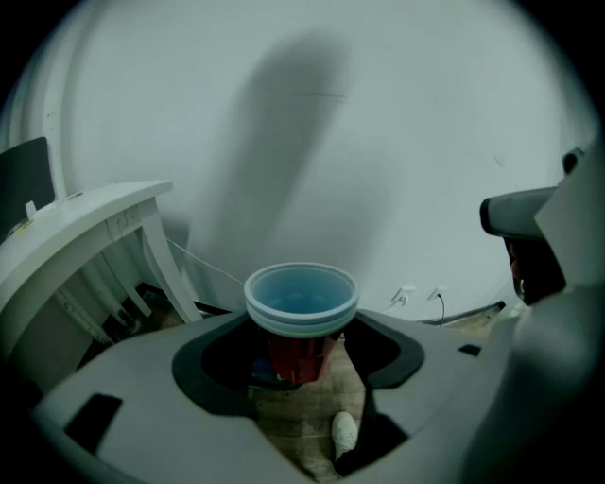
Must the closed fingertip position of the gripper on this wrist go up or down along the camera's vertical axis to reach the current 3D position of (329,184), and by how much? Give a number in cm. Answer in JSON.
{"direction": "up", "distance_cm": 20.3}

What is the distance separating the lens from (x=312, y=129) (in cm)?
28.2

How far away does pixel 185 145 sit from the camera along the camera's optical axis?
0.287 m

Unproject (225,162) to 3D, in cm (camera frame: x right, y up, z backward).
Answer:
(-20.3, 21.2, -32.2)

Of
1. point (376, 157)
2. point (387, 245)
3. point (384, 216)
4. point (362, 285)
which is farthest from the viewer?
point (362, 285)

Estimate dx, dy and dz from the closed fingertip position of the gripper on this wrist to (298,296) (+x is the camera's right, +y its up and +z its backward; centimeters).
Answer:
(-1.2, 0.7, -0.9)

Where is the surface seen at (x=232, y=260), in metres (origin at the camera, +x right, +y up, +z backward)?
(-0.263, -0.069, -0.500)

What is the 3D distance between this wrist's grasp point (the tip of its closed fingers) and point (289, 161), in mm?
335

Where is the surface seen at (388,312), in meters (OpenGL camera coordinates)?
(0.470, -0.388, -0.671)

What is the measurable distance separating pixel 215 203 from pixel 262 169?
0.182 metres

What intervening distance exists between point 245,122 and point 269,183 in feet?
0.551

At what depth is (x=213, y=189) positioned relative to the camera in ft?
1.185

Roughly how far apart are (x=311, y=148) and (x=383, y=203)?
25.0cm

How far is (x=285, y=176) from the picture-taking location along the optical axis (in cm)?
34.6

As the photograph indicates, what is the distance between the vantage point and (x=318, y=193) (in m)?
0.368

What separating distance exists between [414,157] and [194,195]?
0.648 meters

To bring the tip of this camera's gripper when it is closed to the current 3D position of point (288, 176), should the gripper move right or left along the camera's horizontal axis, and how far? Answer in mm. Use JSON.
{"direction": "left", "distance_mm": 43}

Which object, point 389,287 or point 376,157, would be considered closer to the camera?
point 376,157

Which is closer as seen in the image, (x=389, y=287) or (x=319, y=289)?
(x=319, y=289)

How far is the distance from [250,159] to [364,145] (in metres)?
0.285

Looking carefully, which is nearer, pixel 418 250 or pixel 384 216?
pixel 384 216

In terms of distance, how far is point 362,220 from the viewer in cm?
40.6

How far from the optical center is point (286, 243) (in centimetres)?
45.5

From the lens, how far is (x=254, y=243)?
0.458 metres

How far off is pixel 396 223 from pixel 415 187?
0.408 ft

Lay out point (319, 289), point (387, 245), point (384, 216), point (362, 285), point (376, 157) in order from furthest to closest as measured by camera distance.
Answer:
point (362, 285)
point (387, 245)
point (384, 216)
point (376, 157)
point (319, 289)

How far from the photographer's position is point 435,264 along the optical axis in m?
0.494
